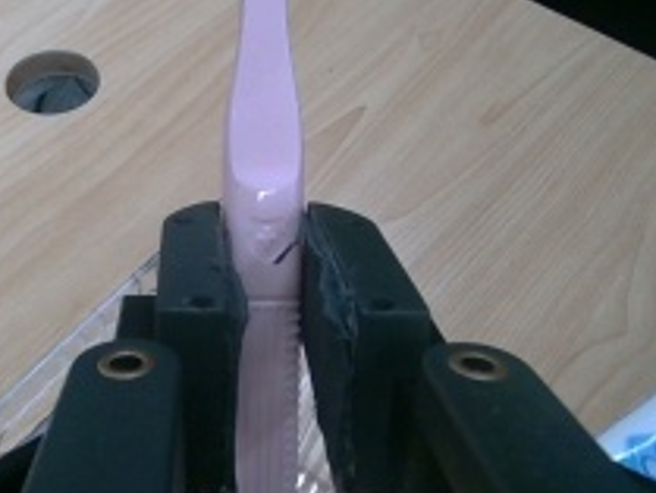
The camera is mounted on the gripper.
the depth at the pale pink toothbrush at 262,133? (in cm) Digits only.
9.6
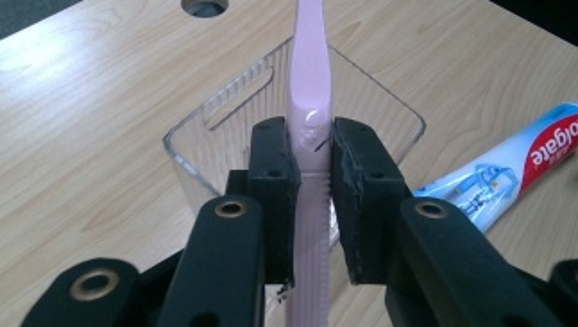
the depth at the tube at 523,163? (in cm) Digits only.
29.7
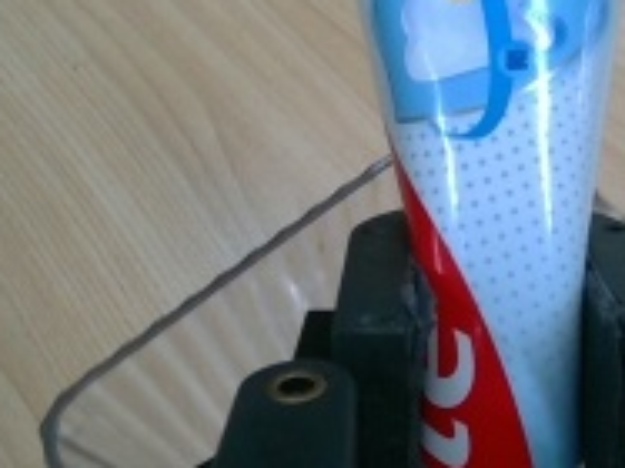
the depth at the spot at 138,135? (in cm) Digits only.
28.6
